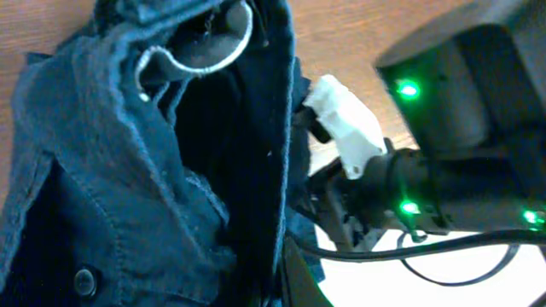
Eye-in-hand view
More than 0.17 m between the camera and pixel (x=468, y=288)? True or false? True
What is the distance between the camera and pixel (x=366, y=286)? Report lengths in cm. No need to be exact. 34 cm, roughly.
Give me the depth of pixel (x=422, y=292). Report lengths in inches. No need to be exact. 14 in, roughly.
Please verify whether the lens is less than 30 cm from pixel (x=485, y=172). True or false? True
